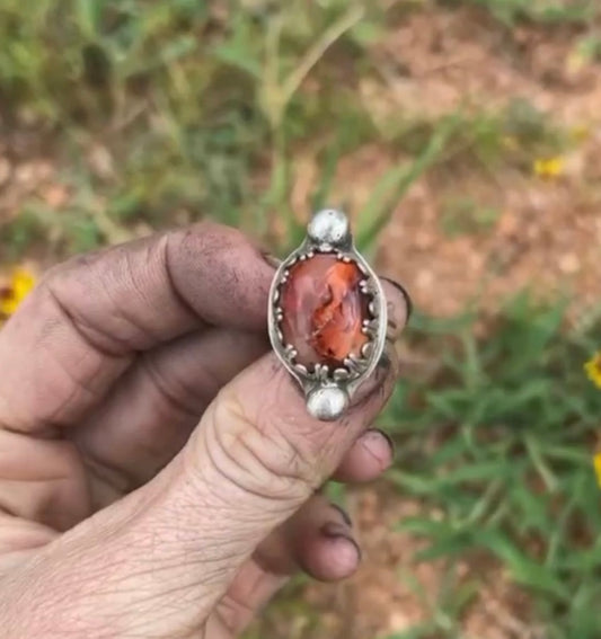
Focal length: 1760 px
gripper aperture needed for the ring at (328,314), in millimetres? 18 millimetres
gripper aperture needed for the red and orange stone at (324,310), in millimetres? 13 millimetres
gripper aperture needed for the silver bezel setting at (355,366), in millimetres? 19 millimetres
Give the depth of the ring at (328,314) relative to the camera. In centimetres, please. 27.5 centimetres
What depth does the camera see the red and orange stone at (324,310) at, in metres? 0.275 metres
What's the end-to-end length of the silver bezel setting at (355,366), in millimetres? 33 millimetres
